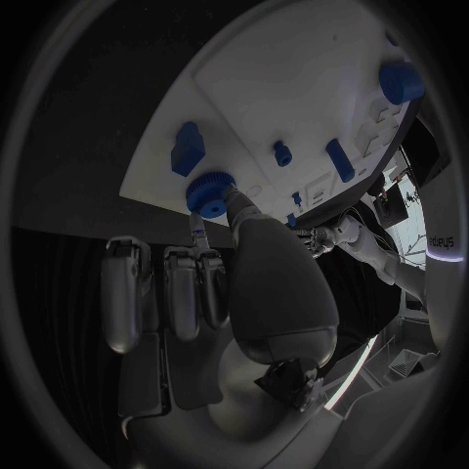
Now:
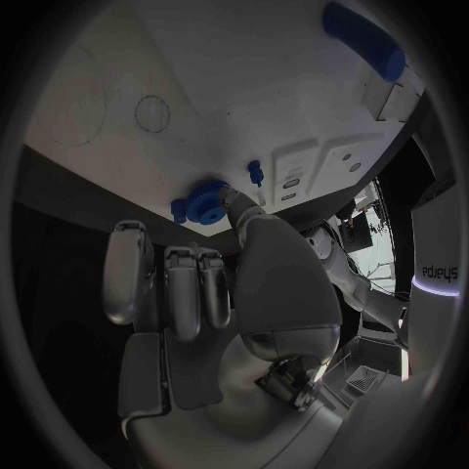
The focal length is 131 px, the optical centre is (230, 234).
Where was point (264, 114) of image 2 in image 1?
[300, 176]
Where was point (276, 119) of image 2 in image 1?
[306, 175]
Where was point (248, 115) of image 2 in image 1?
[293, 179]
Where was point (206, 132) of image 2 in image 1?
[274, 190]
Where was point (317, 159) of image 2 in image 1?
[332, 178]
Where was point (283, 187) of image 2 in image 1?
[313, 198]
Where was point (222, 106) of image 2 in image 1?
[282, 181]
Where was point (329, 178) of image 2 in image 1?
[344, 182]
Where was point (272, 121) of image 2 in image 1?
[304, 176]
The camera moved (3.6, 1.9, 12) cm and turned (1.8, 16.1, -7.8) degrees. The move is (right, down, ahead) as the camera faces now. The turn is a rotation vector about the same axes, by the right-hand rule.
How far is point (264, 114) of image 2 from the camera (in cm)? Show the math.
Match in image 1: (300, 176)
Lens distortion: too large to triangulate
Estimated depth ~ 8.1 cm
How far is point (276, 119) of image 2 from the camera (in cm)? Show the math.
Match in image 1: (306, 175)
Lens distortion: too large to triangulate
Estimated depth ~ 8.6 cm
